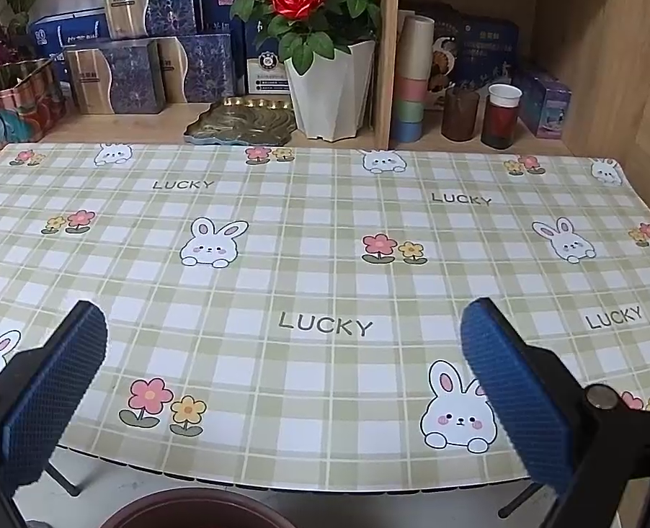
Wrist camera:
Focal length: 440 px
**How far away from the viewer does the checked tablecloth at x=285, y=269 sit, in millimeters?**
509mm

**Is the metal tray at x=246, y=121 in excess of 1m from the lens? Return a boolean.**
false

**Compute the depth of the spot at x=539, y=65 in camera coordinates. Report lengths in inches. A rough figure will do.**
35in

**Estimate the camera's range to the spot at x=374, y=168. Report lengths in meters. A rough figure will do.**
0.68m

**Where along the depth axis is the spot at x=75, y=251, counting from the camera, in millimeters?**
509mm

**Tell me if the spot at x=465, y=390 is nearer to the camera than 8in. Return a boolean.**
false

